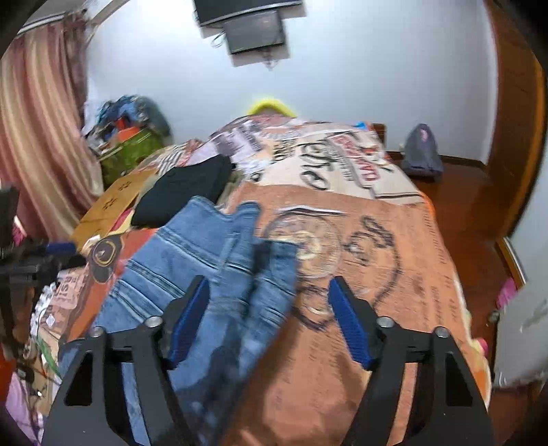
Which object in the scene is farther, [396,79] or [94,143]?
[94,143]

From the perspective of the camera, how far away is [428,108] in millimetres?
1091

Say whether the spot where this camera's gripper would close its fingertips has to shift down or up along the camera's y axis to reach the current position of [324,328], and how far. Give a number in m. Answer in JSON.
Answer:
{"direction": "down", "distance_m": 0.070}

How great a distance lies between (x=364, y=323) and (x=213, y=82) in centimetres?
171.6

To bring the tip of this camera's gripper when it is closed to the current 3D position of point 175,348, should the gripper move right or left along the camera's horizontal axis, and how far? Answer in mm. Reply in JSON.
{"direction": "left", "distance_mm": 34}

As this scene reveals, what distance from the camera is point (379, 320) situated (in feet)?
0.226

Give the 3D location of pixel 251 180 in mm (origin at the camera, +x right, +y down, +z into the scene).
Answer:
(-35, -96, 431)

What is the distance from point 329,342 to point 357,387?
58 mm

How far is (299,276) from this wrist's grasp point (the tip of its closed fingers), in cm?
14.3

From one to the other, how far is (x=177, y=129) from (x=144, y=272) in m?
1.783

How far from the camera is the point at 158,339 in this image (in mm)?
63

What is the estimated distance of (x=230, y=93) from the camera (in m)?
1.343

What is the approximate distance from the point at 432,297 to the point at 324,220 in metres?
0.216

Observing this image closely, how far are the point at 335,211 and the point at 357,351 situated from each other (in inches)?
12.58

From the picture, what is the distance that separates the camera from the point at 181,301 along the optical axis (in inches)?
3.28

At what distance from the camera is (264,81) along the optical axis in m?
1.255

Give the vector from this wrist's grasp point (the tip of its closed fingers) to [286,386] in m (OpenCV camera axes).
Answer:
(0.016, 0.105, 0.020)

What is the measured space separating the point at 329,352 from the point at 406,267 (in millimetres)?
180

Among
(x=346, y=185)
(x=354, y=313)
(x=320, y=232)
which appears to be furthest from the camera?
(x=346, y=185)

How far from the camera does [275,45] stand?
1.018 meters

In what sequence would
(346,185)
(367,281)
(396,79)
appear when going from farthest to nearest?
(396,79), (346,185), (367,281)

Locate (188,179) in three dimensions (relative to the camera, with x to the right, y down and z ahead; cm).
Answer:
(-20.2, -12.1, 50.3)

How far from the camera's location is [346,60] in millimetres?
1040

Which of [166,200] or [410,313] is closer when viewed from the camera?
[410,313]

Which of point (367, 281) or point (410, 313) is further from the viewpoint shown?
point (367, 281)

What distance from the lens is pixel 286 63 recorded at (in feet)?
3.736

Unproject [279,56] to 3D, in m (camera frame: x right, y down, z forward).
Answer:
(0.078, -1.179, 1.105)
